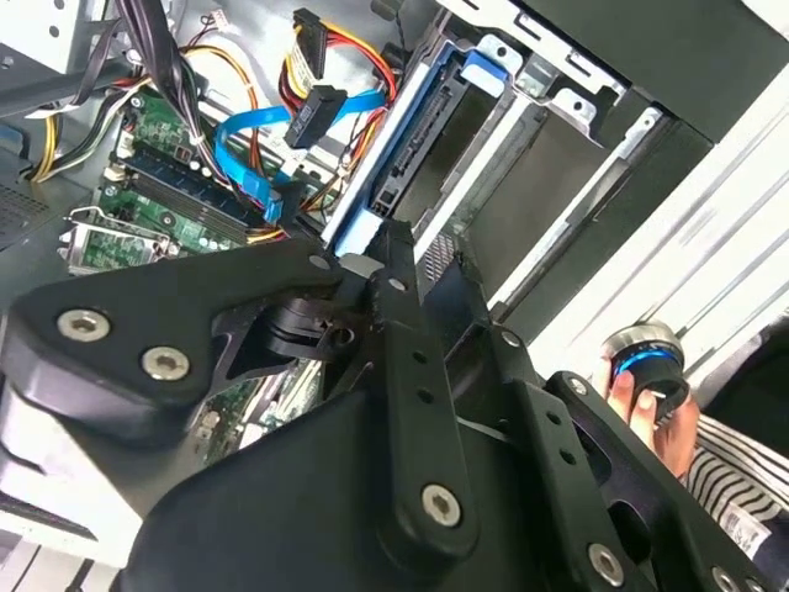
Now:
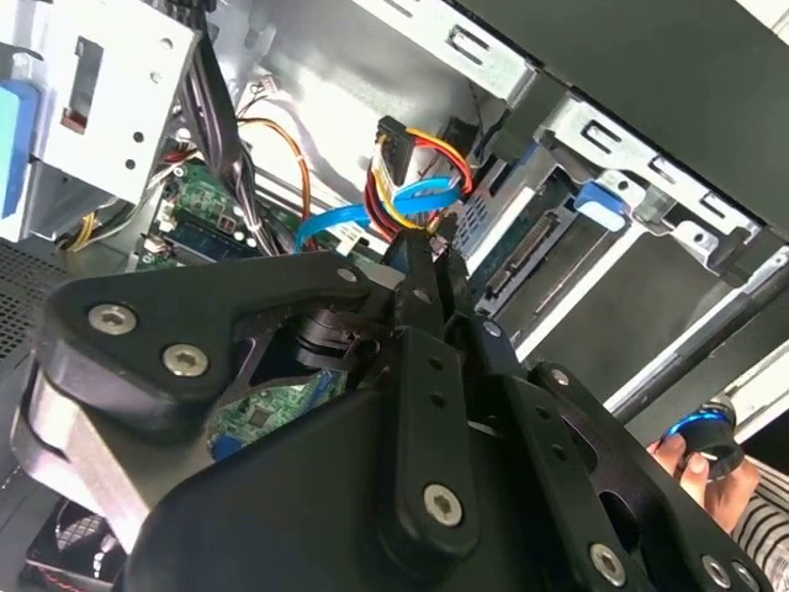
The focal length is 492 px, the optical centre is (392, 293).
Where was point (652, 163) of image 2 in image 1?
[518, 20]
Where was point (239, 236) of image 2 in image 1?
[195, 165]
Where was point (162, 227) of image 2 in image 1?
[120, 154]
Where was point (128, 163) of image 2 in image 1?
[52, 30]
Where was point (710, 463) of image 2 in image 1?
[658, 400]
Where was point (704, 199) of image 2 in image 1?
[570, 57]
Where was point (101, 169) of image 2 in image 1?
[27, 36]
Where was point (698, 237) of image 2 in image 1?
[577, 105]
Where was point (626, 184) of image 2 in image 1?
[504, 50]
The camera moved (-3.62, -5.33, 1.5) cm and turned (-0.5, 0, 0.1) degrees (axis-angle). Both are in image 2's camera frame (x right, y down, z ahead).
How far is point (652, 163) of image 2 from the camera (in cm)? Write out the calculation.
Match in image 1: (518, 20)
Lens distortion: small
Corrected for the turn = (518, 20) rotated by (0.5, 0, -0.1) degrees = (518, 14)
Shift in y = 14 − 163 = -149 px
Pixels from centre = 14 − 293 = -279 px
Depth = (focal length × move down − pixels from centre × move ahead) ÷ shift = (492 × (-5.33) − (-279) × 1.5) ÷ (-149) = (-2622.36 − (-418.5)) ÷ (-149) = -2203.86 ÷ (-149) = 14.8 cm
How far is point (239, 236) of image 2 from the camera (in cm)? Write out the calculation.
Match in image 1: (195, 165)
Lens distortion: small
Corrected for the turn = (195, 165) rotated by (0.5, 0, -0.1) degrees = (194, 161)
Shift in y = 161 − 236 = -75 px
Pixels from centre = 161 − 293 = -132 px
Depth = (focal length × move down − pixels from centre × move ahead) ÷ shift = (492 × (-5.33) − (-132) × 1.5) ÷ (-75) = (-2622.36 − (-198)) ÷ (-75) = -2424.36 ÷ (-75) = 32.3 cm
